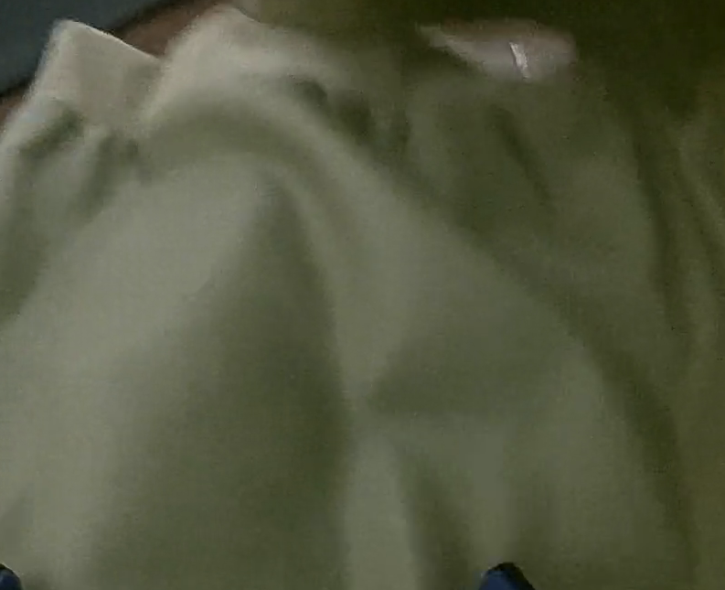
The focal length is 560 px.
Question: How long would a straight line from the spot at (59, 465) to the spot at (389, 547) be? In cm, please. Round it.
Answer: 7 cm.

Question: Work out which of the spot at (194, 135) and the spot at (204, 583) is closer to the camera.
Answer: The spot at (204, 583).

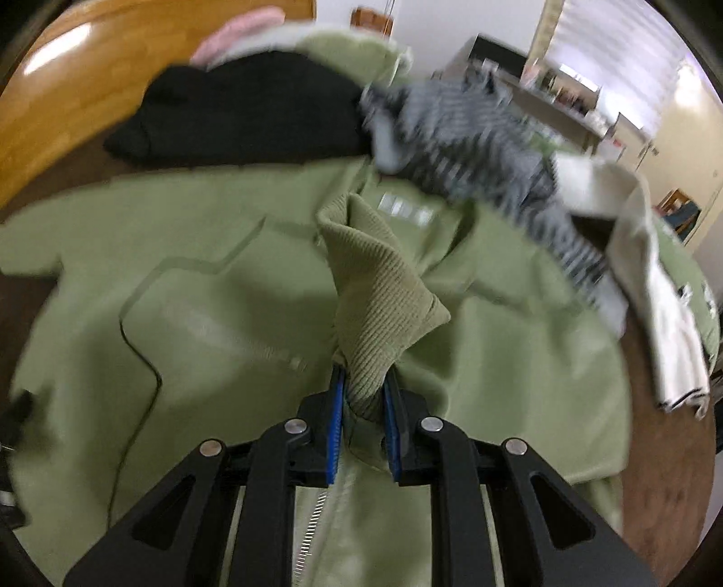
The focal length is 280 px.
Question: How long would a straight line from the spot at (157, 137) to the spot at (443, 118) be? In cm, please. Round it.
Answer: 51 cm.

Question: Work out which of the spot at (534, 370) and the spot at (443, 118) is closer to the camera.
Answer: The spot at (534, 370).

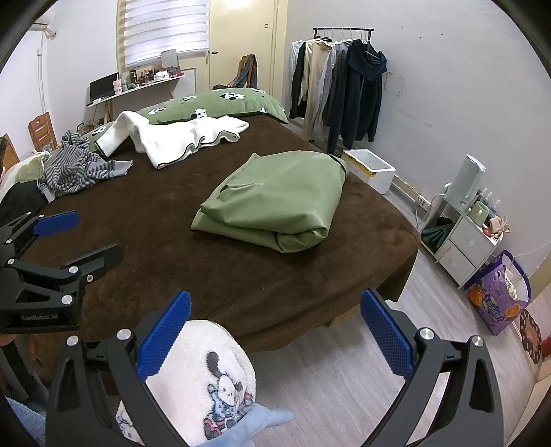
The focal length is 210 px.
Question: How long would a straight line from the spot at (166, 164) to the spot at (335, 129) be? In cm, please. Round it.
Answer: 104 cm.

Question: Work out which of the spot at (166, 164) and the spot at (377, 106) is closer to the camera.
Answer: The spot at (166, 164).

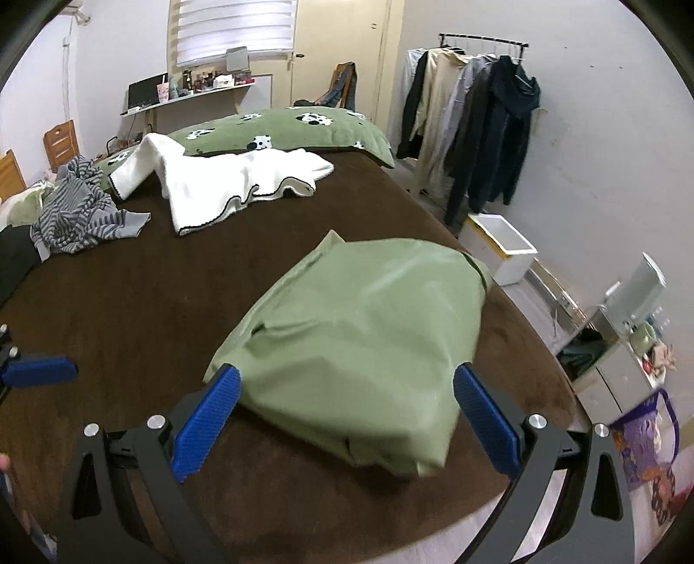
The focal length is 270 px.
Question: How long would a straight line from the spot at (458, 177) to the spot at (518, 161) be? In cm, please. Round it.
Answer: 42 cm.

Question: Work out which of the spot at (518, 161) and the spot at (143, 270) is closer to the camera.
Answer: The spot at (143, 270).

